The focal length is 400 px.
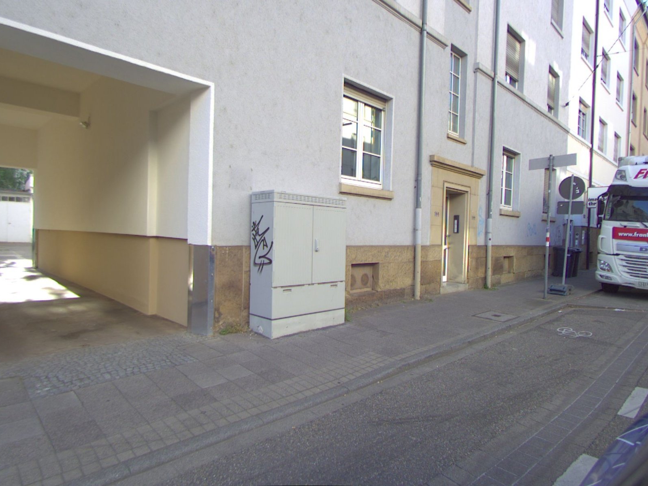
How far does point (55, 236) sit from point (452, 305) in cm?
1025

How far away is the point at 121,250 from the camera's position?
7092mm

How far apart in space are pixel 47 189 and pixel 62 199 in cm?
176

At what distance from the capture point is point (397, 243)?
7.98 m

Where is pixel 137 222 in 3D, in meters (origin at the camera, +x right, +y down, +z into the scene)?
(-3.01, -0.32, 6.38)

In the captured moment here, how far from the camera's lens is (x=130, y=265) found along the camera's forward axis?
22.3ft

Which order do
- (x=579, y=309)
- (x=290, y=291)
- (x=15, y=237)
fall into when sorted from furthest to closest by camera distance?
(x=15, y=237) > (x=579, y=309) > (x=290, y=291)

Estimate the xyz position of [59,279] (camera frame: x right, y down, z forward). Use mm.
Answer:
(-6502, 857, 9635)

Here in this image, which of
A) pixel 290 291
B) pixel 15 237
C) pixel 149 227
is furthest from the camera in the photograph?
pixel 15 237

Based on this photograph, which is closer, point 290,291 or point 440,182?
point 290,291

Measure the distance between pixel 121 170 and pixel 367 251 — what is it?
14.9 feet

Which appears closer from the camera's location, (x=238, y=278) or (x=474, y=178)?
(x=238, y=278)

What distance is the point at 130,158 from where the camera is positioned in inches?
260

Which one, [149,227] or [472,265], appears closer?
[149,227]

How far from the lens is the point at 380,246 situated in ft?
24.8

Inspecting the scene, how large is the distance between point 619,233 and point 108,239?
12.4 meters

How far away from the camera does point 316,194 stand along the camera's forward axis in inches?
250

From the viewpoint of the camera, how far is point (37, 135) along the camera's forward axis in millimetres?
12011

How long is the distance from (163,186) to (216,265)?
1773mm

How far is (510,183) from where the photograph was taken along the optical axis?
12.9m

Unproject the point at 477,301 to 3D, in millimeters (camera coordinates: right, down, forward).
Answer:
(3147, 1144, 8388)

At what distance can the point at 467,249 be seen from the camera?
33.4ft

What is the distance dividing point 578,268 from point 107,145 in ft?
52.0
